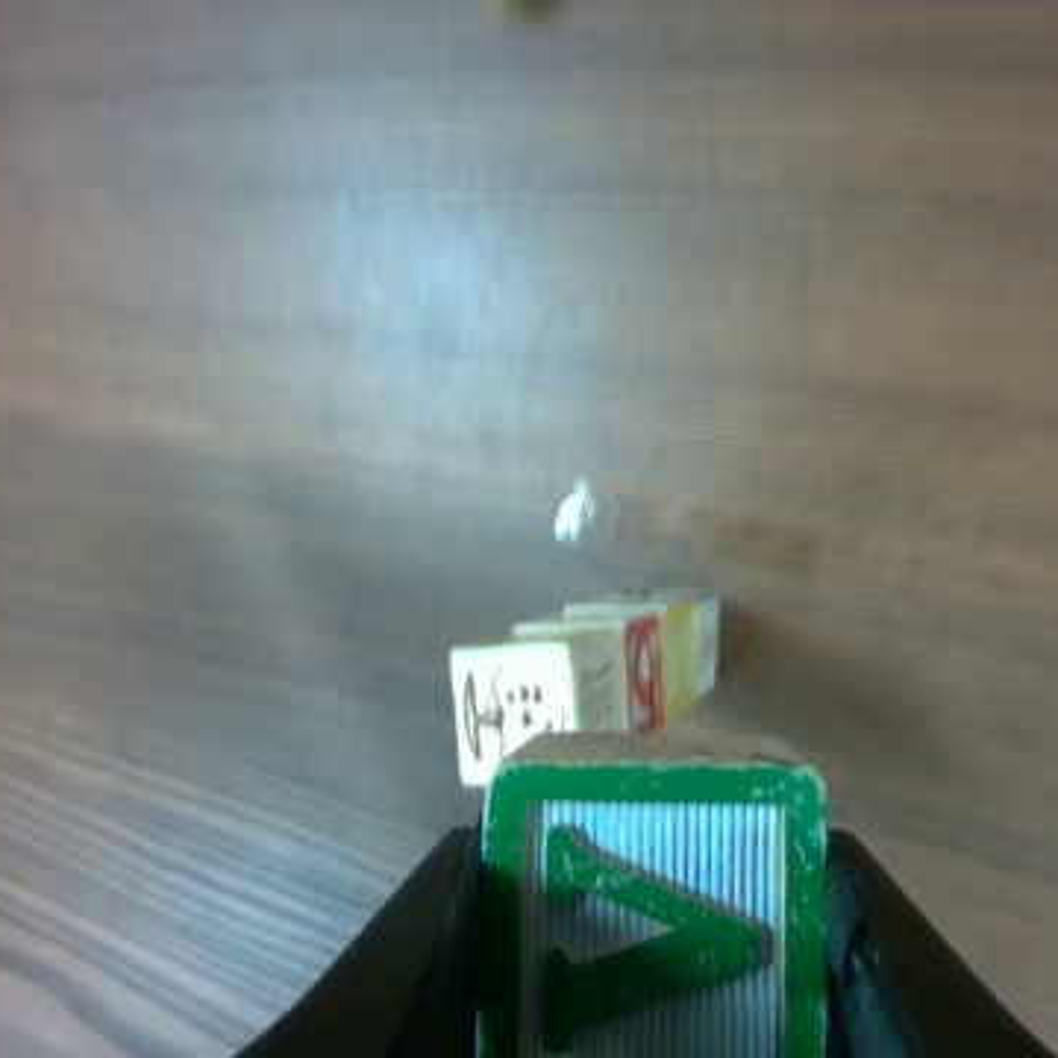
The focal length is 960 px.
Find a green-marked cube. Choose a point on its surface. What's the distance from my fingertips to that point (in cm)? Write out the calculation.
Where the fingertips would meet: at (656, 876), depth ~ 9.5 cm
Green-marked cube: at (656, 833), depth ~ 8.2 cm
Forward = object depth - fingertip depth = 8.2 - 9.5 = -1.3 cm
Right of the fingertips ~ 0.0 cm
Down from the fingertips ~ -0.8 cm
Straight-line distance = sqrt(forward**2 + right**2 + down**2) = sqrt((-1.3)**2 + 0.0**2 + (-0.8)**2) = 1.5 cm
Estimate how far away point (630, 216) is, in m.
0.325
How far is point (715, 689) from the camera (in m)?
0.316
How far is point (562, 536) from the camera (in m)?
0.333
